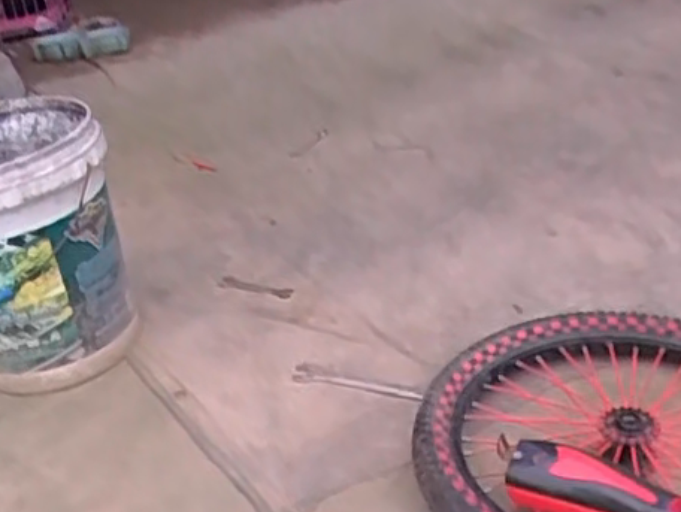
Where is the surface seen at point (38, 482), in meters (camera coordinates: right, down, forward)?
(-0.399, 0.300, 1.189)

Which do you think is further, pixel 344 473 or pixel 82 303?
pixel 82 303

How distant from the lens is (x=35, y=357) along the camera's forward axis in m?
1.318

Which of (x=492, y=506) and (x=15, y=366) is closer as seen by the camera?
(x=492, y=506)

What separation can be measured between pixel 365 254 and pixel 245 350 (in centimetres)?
33.4

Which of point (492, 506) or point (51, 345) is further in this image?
point (51, 345)

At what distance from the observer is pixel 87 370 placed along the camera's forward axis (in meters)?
1.370

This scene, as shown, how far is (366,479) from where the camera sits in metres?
1.123

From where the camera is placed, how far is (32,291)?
4.234 feet

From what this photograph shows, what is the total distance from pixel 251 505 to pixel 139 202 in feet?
2.928

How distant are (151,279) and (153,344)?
0.189 meters

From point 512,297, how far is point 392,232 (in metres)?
0.335

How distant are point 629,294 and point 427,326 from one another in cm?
30.5

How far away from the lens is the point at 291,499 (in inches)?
43.79

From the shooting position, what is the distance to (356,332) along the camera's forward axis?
55.79 inches

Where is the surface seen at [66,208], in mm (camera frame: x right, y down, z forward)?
(-377, -65, 1248)

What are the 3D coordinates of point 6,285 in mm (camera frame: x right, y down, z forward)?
(-469, 42, 1272)

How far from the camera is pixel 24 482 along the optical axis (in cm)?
119.0

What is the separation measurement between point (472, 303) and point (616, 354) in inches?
10.34

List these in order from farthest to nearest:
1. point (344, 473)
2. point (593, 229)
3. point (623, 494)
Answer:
1. point (593, 229)
2. point (344, 473)
3. point (623, 494)

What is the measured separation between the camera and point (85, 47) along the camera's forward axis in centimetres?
245.7

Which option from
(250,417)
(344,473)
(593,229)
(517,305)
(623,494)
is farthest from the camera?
(593,229)

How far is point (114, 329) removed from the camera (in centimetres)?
140.4
